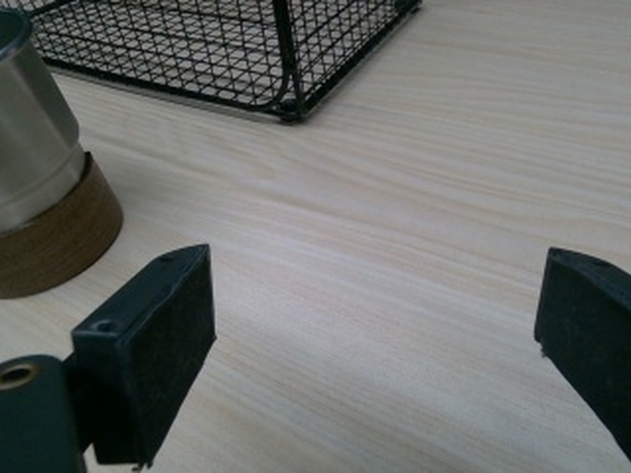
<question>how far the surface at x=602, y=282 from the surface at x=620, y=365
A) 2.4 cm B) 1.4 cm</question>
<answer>B)</answer>
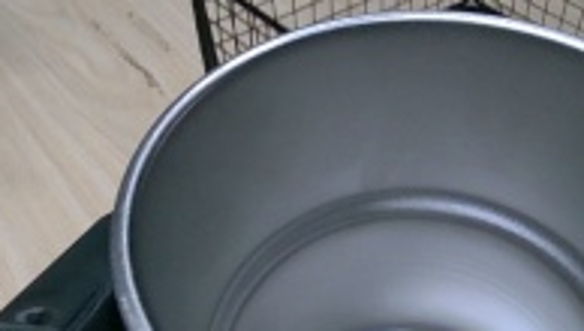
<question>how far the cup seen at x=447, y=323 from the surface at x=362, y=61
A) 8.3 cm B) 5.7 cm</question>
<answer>B)</answer>
